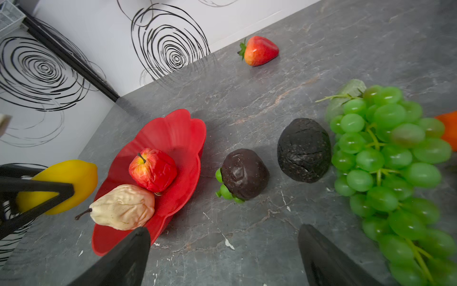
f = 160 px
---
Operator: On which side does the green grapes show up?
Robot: Right
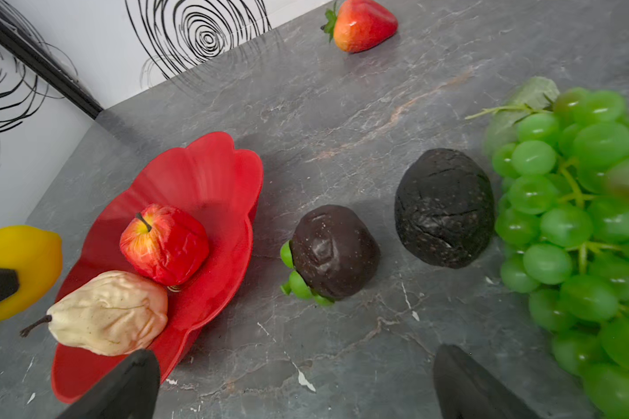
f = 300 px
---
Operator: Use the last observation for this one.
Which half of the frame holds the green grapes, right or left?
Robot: Right
